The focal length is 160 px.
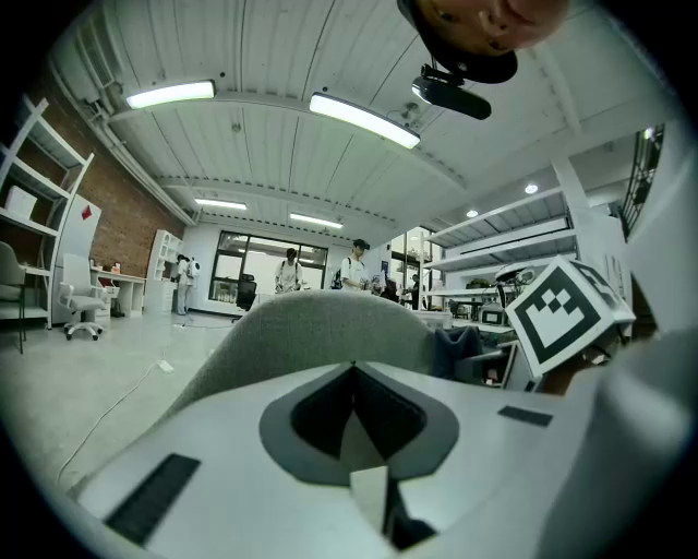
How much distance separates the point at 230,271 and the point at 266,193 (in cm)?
257.9

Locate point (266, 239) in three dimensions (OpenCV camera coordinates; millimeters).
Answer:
(-2456, -1215, 4525)

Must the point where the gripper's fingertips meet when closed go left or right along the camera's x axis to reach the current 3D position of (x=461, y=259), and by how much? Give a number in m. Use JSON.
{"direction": "right", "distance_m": 1.363}

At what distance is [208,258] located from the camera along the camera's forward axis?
3.88 m

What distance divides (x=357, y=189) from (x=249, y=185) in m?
2.20

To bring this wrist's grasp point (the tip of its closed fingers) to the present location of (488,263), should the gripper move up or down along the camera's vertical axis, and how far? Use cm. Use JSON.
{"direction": "up", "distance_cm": 27.5}

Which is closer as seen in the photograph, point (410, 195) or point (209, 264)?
point (410, 195)

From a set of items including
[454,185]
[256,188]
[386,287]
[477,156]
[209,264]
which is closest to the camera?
[477,156]

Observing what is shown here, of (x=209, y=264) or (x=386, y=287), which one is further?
(x=386, y=287)

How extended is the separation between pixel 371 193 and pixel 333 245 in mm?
2480

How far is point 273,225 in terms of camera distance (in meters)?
4.58

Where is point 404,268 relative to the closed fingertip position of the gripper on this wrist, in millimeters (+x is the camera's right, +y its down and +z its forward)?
(2300, -566, 6539)

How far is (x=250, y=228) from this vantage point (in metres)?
4.36

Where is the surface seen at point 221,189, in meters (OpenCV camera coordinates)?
(-2.561, -1.836, 2.567)

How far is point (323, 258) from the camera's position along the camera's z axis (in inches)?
200.96

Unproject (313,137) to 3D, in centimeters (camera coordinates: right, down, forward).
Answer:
(-48.0, -194.6, 178.1)

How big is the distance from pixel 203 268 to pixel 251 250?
1533 mm

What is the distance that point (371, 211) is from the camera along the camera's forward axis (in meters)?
3.61

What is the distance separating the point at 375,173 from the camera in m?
2.41

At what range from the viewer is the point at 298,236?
4.85 metres

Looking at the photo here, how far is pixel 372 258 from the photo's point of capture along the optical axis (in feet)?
19.05

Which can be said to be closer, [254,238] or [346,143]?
[346,143]

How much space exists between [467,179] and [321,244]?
413.2 cm

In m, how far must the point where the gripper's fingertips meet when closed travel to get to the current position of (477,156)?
2.96

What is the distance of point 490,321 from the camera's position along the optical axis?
1455mm

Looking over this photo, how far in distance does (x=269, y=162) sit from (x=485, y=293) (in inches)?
139.46

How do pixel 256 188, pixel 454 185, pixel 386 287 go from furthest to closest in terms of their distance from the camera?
pixel 386 287 > pixel 256 188 > pixel 454 185
